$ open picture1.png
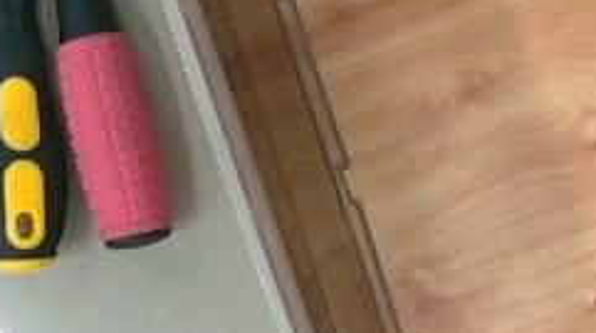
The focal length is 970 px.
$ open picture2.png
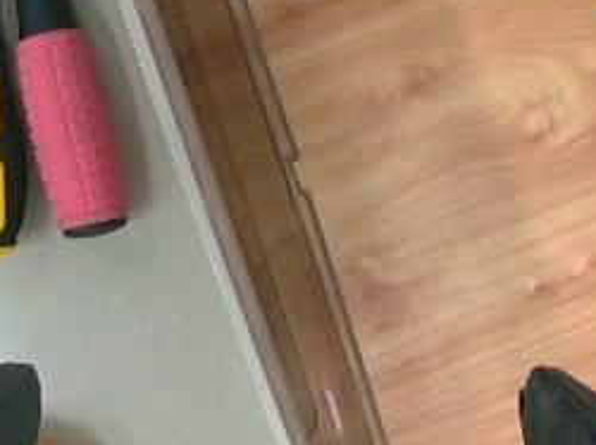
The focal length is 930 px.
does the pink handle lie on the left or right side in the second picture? left
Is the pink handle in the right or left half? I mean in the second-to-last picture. left
